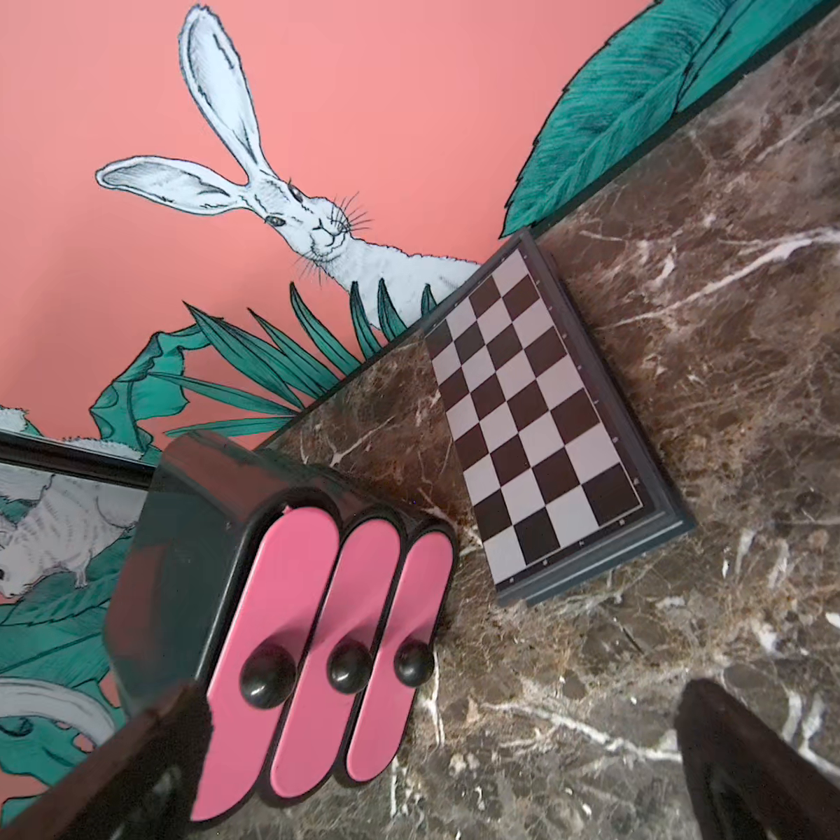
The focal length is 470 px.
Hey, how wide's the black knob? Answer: 3.1 centimeters
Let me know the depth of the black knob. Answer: 26.8 centimeters
